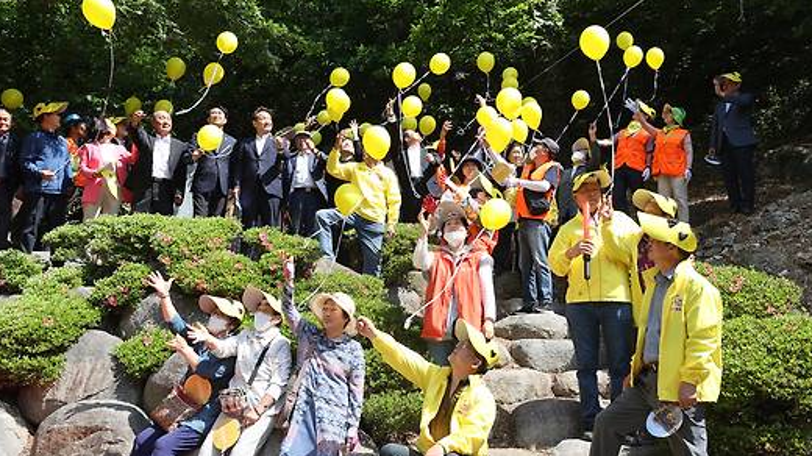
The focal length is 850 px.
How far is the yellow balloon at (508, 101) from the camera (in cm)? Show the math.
Edge pixels: (509, 87), (509, 119)
Physical size ≈ 27.0 cm
Size in pixels = 119 - 87 = 32 px
Distance from the camera = focal length · physical size / size in pixels = 850 · 27.0 / 32 = 717.2 cm
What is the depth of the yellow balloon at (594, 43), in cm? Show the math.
Edge pixels: (596, 24), (596, 62)
Physical size ≈ 32.4 cm
Size in pixels = 62 - 24 = 38 px
Distance from the camera = focal length · physical size / size in pixels = 850 · 32.4 / 38 = 724.7 cm
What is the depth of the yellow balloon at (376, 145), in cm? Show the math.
Edge pixels: (376, 125), (376, 160)
Physical size ≈ 30.4 cm
Size in pixels = 160 - 125 = 35 px
Distance from the camera = focal length · physical size / size in pixels = 850 · 30.4 / 35 = 738.3 cm
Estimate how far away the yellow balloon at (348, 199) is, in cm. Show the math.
Edge pixels: (347, 182), (347, 216)
Physical size ≈ 33.1 cm
Size in pixels = 216 - 182 = 34 px
Distance from the camera = focal length · physical size / size in pixels = 850 · 33.1 / 34 = 827.5 cm
